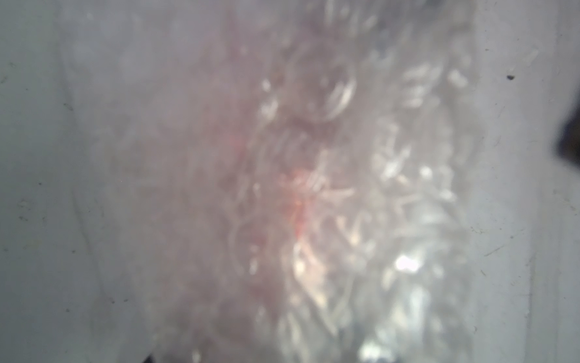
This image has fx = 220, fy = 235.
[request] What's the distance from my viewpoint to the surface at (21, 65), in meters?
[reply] about 0.091 meters
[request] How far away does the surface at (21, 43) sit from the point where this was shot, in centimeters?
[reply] about 9.1 centimeters
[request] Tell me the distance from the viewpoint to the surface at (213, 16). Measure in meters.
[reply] about 0.096 meters
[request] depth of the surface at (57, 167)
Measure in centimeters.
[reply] about 9.6 centimeters
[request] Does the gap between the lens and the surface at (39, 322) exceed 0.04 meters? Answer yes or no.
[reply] yes
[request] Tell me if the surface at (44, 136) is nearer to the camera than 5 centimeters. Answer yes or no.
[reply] no
